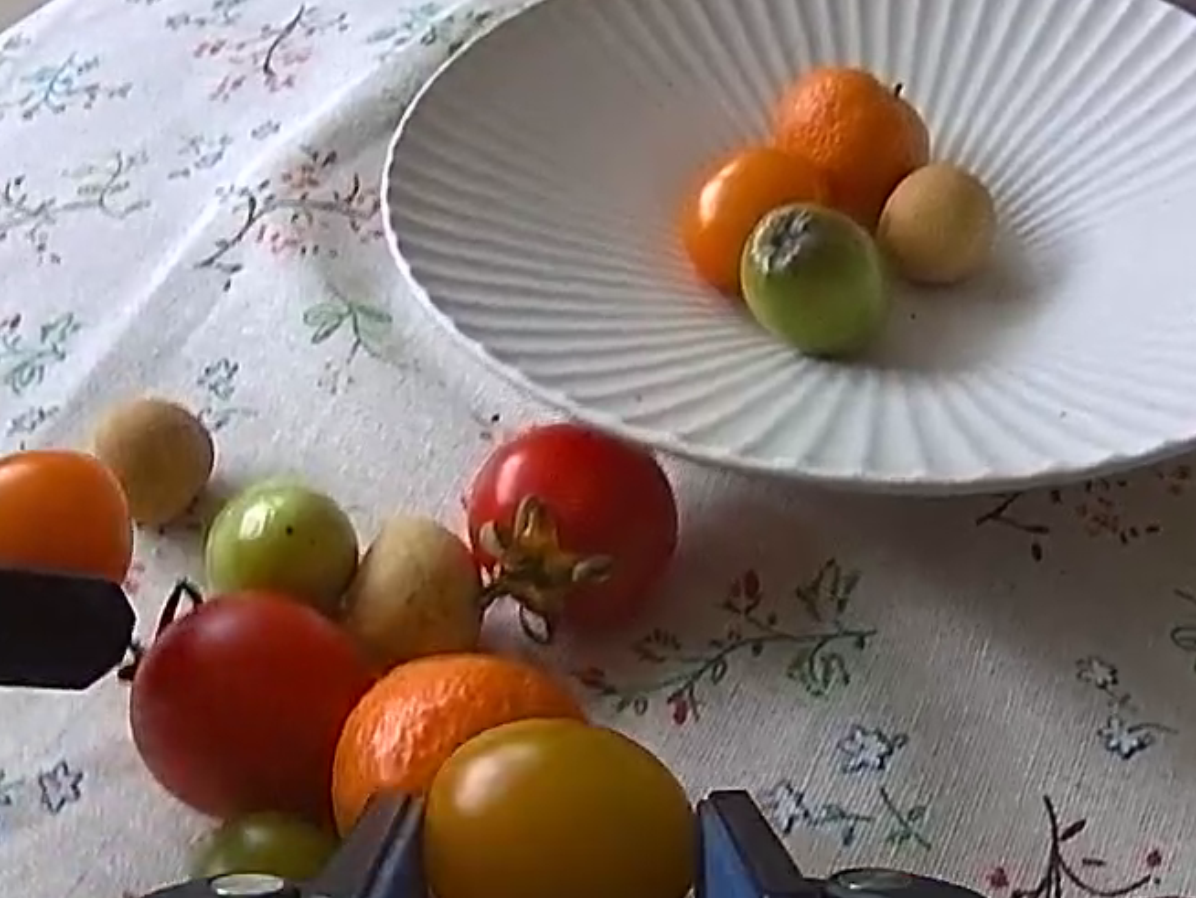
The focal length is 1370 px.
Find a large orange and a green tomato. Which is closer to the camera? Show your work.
Large orange: at (432, 705), depth ~ 18.7 cm
Green tomato: at (818, 291), depth ~ 25.9 cm
Comparison: 18.7 < 25.9
Closer to the camera: large orange
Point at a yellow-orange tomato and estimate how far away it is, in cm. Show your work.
Pixel: (747, 185)
Opposite edges: (691, 267), (802, 155)
Size in pixels = sqrt((802 - 691)**2 + (267 - 155)**2) = 158 px
Physical size ~ 3.5 cm
Distance from the camera = focal length * physical size / size in pixels = 1370 * 3.5 / 158 = 30.3 cm
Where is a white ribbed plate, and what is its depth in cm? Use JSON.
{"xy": [1184, 225], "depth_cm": 27.2}
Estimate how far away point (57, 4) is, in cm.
46.4
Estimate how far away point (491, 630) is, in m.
0.246
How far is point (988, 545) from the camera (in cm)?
24.7
